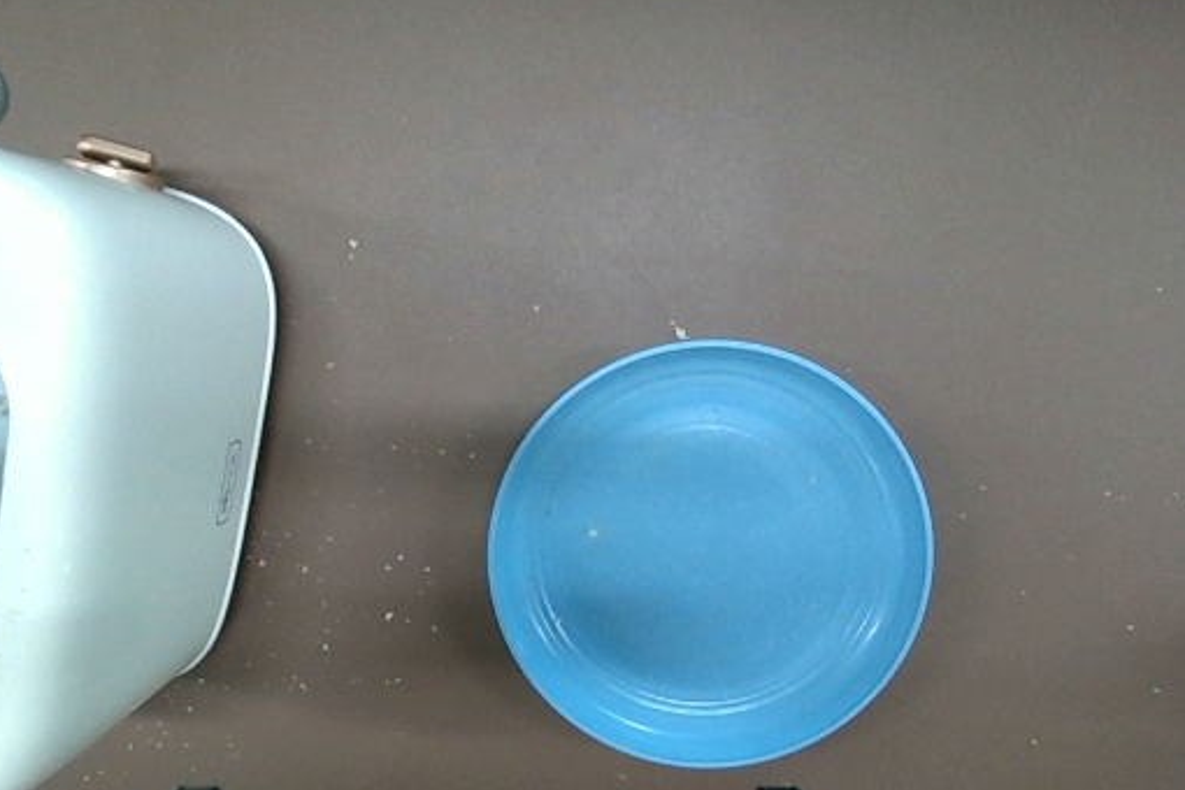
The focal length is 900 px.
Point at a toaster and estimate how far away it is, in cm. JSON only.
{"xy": [38, 333], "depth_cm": 26.5}
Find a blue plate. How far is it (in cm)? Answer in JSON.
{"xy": [714, 526], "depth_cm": 42.1}
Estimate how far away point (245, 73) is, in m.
0.403
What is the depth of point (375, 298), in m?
0.417
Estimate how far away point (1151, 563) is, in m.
0.422
